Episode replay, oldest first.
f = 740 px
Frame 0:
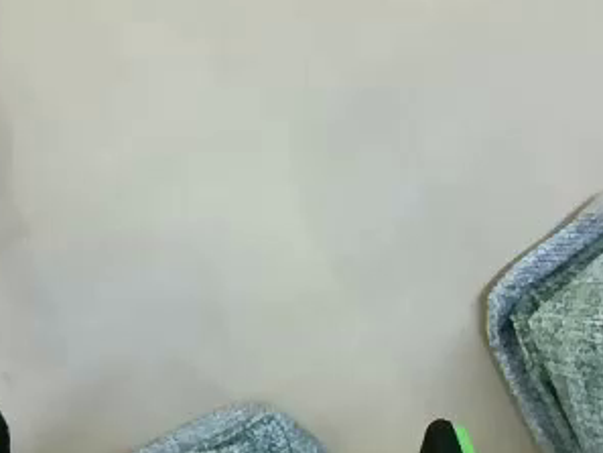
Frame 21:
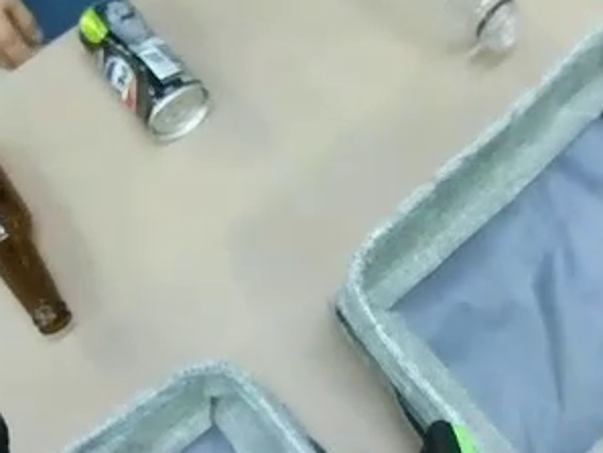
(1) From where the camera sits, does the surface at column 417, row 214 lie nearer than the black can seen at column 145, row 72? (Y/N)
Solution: Y
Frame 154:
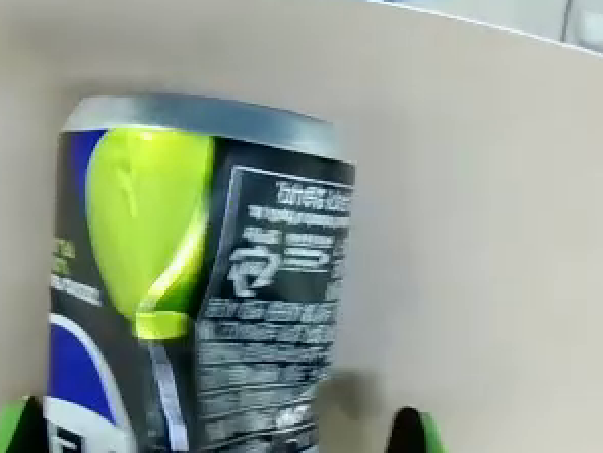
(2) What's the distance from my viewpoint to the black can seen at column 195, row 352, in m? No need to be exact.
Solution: 0.10 m, roughly.
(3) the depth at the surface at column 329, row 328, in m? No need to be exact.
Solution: About 0.12 m from the camera.
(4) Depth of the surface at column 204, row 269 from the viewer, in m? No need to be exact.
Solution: Roughly 0.10 m from the viewpoint.
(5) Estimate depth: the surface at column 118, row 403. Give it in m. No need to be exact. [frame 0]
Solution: The depth is 0.23 m.
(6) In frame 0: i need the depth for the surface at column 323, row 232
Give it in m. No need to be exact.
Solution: The camera is 0.24 m from the surface at column 323, row 232.
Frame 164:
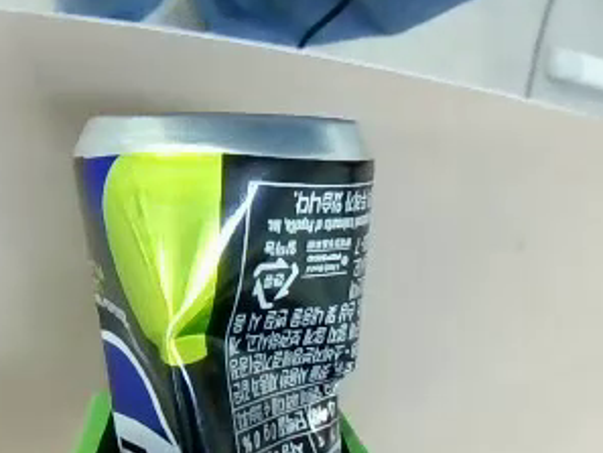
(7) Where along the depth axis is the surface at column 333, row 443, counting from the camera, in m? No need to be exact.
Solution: It's about 0.12 m away.
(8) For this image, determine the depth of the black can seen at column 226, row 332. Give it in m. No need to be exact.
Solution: About 0.11 m.
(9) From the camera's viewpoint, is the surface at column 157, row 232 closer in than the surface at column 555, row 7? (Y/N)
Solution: Y
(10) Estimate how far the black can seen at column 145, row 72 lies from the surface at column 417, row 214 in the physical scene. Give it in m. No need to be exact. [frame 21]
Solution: I'd say 0.22 m.
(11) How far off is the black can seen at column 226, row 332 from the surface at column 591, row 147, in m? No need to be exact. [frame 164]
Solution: That's roughly 0.18 m.
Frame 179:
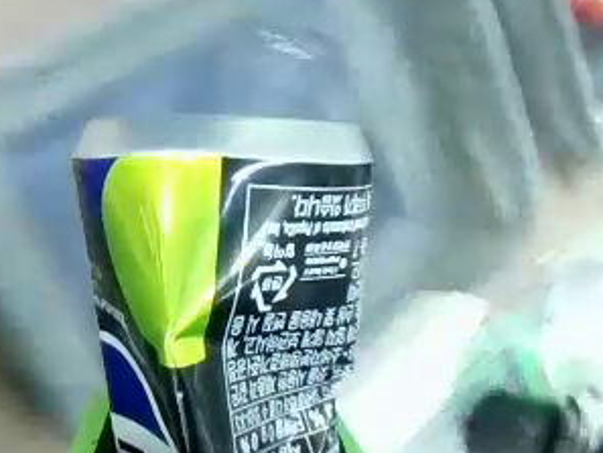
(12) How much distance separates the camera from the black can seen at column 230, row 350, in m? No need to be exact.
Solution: Roughly 0.11 m from the viewpoint.
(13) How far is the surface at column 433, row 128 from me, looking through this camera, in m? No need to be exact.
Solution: It's 0.45 m away.
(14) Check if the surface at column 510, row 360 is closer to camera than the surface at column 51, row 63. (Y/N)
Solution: N
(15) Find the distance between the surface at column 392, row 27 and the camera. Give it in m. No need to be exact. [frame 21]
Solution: It's roughly 0.57 m from the lens.
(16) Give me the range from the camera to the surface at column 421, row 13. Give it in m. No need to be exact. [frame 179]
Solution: I'd say 0.42 m.
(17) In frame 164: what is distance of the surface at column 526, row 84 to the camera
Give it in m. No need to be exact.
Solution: The camera is 1.24 m from the surface at column 526, row 84.
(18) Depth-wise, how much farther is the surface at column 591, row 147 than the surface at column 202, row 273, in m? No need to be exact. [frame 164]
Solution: 0.14 m farther.
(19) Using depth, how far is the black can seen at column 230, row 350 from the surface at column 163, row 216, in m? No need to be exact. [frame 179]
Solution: Around 0.02 m.
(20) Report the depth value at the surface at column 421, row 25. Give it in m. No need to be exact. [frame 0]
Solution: It's about 0.26 m away.
